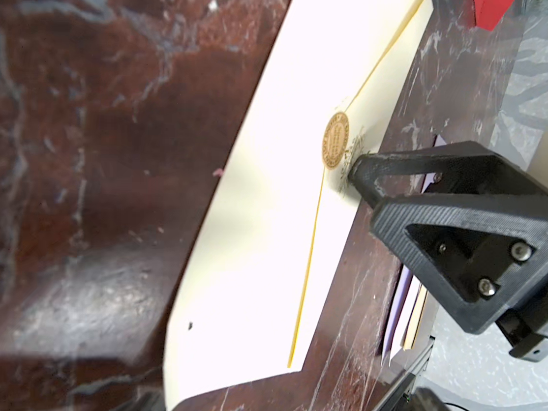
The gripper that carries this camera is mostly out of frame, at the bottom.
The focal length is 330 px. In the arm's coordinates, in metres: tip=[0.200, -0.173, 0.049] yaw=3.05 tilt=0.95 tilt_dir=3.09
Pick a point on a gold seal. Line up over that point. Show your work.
Gold seal: pixel (337, 129)
Where the gripper would land: (198, 345)
Error right in the picture: about 0.088 m
Error up in the picture: about 0.056 m
Picture right, in the arm's axes = (cos(yaw), sin(yaw)) = (cos(3.05), sin(3.05)) = (-0.996, 0.091)
Picture up, in the arm's axes = (-sin(yaw), cos(yaw)) = (-0.091, -0.996)
Move = error right * picture right + error up * picture up = 0.088 * (-0.996, 0.091) + 0.056 * (-0.091, -0.996) = (-0.093, -0.048) m
Target = tip + move = (0.200, -0.173) + (-0.093, -0.048) = (0.107, -0.221) m
Length of the move = sqrt((-0.093)^2 + (-0.048)^2) = 0.105 m
Already lined up (within 0.02 m)? 0.105 >= 0.02, so no
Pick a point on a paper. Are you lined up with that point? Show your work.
Paper: pixel (242, 309)
Where the gripper would land: (198, 345)
Error right in the picture: about 0.021 m
Error up in the picture: about 0.000 m
Picture right, in the arm's axes = (cos(yaw), sin(yaw)) = (cos(3.05), sin(3.05)) = (-0.996, 0.091)
Picture up, in the arm's axes = (-sin(yaw), cos(yaw)) = (-0.091, -0.996)
Move = error right * picture right + error up * picture up = 0.021 * (-0.996, 0.091) + 0.000 * (-0.091, -0.996) = (-0.021, 0.002) m
Target = tip + move = (0.200, -0.173) + (-0.021, 0.002) = (0.179, -0.171) m
Length of the move = sqrt((-0.021)^2 + 0.002^2) = 0.021 m
Lined up (within 0.02 m)? 0.021 >= 0.02, so no
